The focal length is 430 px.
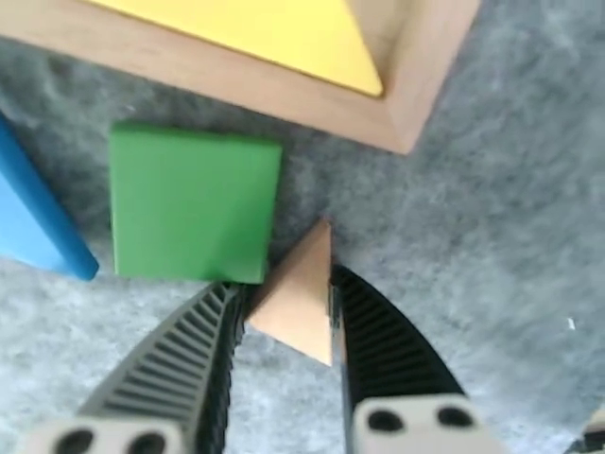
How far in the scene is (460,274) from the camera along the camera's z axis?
0.128 metres

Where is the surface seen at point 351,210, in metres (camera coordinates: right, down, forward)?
(0.013, -0.005, 0.114)

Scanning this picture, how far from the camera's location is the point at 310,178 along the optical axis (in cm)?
10.9

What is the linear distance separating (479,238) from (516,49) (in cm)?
5.0

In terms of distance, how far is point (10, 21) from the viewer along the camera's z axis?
7.8cm

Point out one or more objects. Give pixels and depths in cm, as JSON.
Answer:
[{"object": "tan triangle", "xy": [294, 312], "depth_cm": 11.7}, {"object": "yellow triangle", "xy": [275, 34], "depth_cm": 8.3}, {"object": "green square", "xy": [193, 203], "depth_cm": 9.8}, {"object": "tray", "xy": [417, 84], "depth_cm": 9.1}]

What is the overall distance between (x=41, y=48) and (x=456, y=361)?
0.147m

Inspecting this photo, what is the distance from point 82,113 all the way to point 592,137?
12.6 centimetres

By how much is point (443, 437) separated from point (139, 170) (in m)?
0.078

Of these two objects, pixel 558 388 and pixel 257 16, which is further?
pixel 558 388

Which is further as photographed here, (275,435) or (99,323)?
(275,435)

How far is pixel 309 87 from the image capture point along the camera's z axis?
8.9cm

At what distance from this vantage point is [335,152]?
106mm

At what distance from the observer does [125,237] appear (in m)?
0.100

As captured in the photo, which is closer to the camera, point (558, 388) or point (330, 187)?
point (330, 187)

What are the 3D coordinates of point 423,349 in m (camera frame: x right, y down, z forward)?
(0.026, 0.026, 0.091)

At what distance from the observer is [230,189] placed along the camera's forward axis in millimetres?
97

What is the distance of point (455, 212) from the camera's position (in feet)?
0.386
